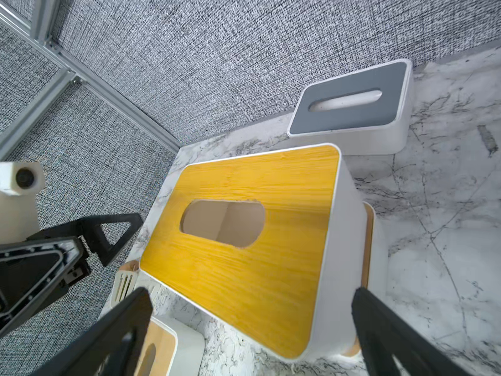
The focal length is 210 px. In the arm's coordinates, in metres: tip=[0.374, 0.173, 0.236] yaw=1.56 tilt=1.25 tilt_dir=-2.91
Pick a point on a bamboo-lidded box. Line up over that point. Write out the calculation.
Bamboo-lidded box: pixel (257, 243)
Going straight down, the gripper lands at: (286, 314)
Gap right in the image ≈ -0.016 m
Gap up in the image ≈ 0.041 m
Image right, in the arm's axes = (cos(yaw), sin(yaw)) = (cos(1.56), sin(1.56)) = (0.011, 1.000)
Image up, in the arm's axes = (-sin(yaw), cos(yaw)) = (-1.000, 0.011)
Move = gap right · image right + gap up · image up = -0.016 · (0.011, 1.000) + 0.041 · (-1.000, 0.011) = (-0.041, -0.016) m
Target = tip + move = (0.374, 0.173) + (-0.041, -0.016) = (0.333, 0.157) m
Distance to move = √((-0.041)² + (-0.016)²) = 0.044 m
Lined up already (within 0.02 m)? 0.044 ≥ 0.02, so no
